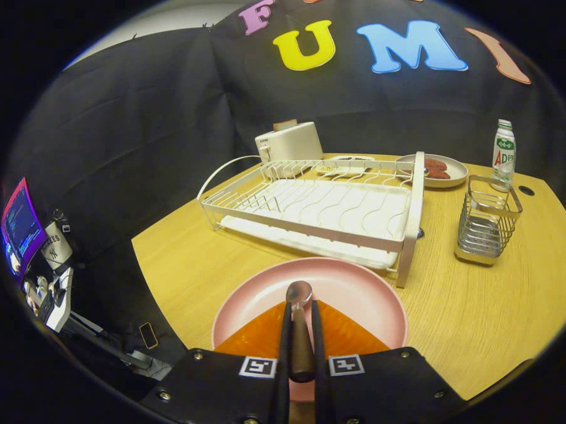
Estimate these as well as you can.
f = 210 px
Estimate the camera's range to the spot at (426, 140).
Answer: roughly 20.8 in
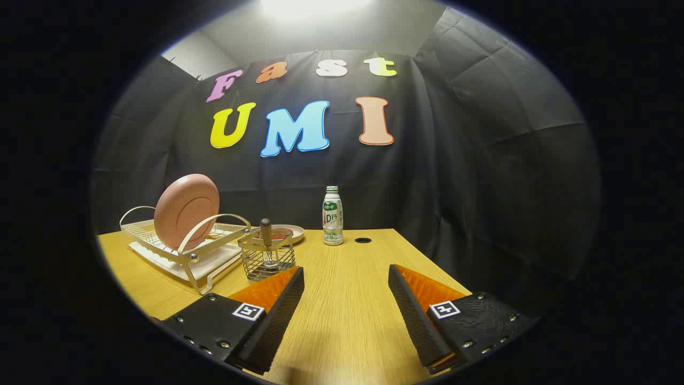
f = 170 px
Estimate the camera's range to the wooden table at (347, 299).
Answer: roughly 8.8 in
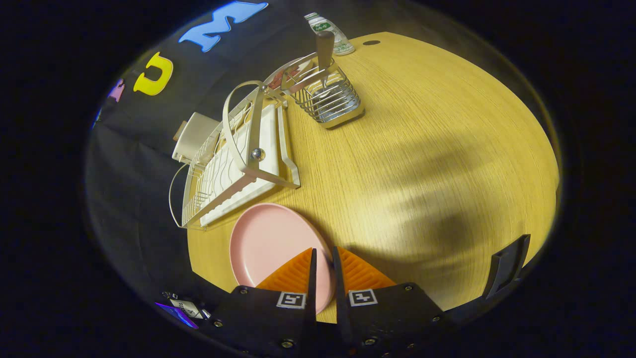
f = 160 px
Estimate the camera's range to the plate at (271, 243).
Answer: roughly 8.4 in
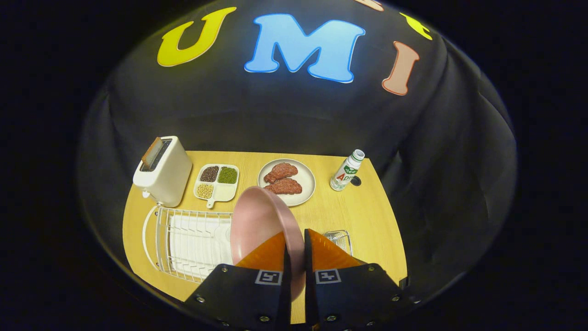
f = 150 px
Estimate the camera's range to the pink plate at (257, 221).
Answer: roughly 8.9 in
